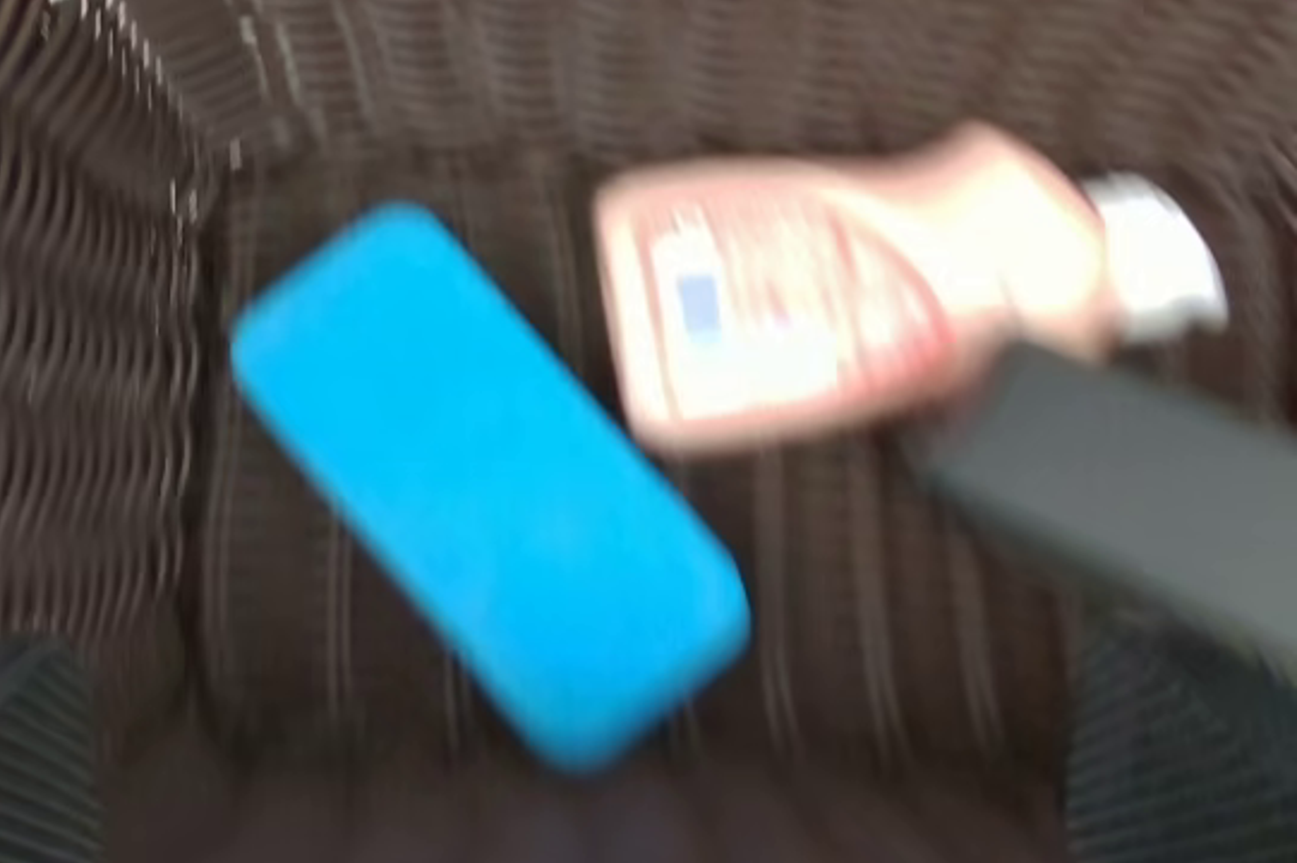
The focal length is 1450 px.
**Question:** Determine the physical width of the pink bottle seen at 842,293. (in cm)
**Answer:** 4.9

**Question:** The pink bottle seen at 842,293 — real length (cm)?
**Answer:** 11.4

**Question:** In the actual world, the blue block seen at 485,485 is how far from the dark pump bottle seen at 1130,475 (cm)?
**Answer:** 11.1

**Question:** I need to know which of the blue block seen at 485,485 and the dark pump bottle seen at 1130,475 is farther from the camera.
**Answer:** blue block

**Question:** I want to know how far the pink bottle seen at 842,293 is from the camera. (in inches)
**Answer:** 10.7

